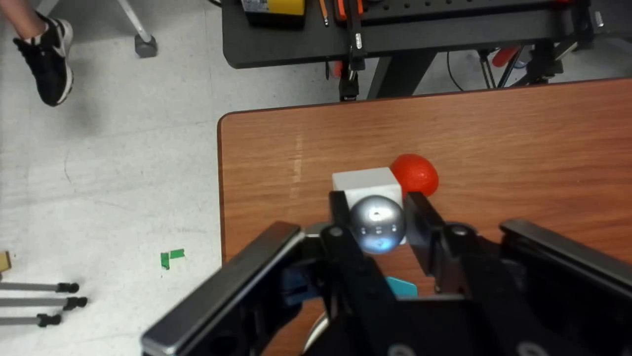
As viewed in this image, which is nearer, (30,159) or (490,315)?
(490,315)

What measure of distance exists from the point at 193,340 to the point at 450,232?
90 millimetres

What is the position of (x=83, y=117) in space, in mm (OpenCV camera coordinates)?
(-727, -189, 1135)

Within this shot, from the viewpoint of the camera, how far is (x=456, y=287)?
10.8cm

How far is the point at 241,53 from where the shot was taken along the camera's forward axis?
1.456ft

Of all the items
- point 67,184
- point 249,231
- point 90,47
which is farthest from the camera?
point 90,47

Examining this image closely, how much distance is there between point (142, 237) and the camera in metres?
1.07

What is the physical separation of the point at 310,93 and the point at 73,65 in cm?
76.6

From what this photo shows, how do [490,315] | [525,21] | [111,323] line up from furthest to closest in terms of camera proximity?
[111,323]
[525,21]
[490,315]

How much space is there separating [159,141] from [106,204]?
244mm

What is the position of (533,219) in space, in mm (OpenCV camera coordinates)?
(214, 40, 357)

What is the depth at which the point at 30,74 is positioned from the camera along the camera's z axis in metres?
1.15

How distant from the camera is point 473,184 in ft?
1.19

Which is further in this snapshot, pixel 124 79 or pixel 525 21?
pixel 124 79

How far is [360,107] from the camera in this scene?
0.38 meters

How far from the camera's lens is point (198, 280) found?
3.431ft

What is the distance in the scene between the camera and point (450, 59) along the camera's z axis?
3.767ft

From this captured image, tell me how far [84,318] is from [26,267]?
0.758ft

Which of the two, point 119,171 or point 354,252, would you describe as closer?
point 354,252

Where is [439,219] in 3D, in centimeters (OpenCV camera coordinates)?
(4.8, 1.6, 14.1)

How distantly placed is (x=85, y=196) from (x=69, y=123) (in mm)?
241

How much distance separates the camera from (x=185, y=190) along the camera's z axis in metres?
1.09

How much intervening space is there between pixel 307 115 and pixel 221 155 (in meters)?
0.10
